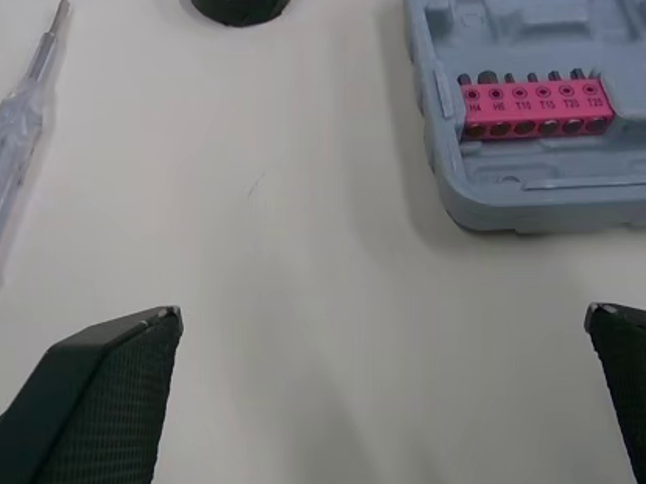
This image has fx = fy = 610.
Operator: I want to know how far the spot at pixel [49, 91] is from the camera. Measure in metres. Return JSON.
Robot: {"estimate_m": 0.228}
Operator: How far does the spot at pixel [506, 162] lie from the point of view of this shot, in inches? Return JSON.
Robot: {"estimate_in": 7.9}
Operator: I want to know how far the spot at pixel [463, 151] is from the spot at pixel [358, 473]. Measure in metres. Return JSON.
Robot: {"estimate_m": 0.107}
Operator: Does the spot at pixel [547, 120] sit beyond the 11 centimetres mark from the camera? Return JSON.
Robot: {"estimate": true}
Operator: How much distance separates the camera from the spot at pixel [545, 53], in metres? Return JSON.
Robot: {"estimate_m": 0.216}
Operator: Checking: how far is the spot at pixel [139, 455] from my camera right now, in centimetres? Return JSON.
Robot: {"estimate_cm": 8.2}
